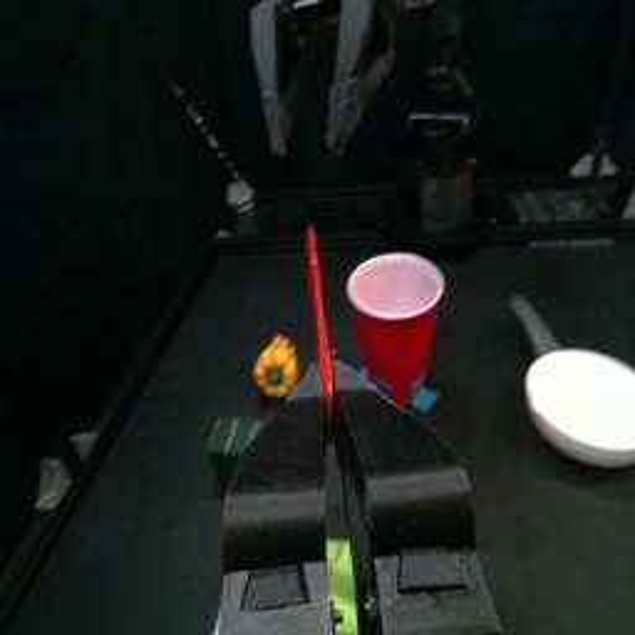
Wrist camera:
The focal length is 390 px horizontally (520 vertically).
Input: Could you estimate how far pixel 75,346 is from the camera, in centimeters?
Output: 42.9 centimeters
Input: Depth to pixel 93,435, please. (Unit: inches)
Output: 17.2 inches
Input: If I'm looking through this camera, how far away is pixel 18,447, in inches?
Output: 14.5 inches
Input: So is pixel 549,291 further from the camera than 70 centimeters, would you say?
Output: No
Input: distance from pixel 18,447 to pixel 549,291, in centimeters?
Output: 65.1 centimeters
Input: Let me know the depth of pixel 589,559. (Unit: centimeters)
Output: 31.3 centimeters
